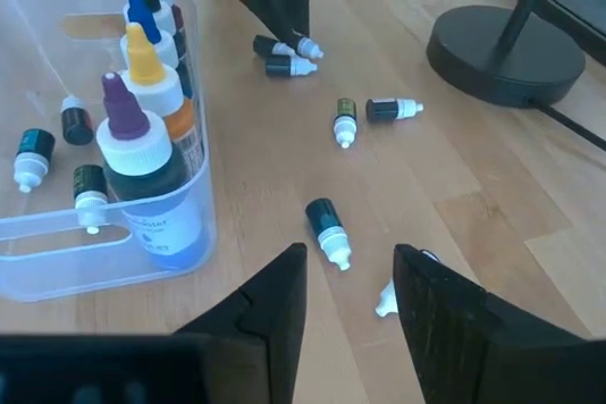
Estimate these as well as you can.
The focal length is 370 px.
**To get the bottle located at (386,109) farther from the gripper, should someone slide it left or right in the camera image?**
right

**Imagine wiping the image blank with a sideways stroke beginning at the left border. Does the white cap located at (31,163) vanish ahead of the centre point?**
yes

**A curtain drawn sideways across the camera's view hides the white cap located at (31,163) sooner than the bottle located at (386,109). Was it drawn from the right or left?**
left

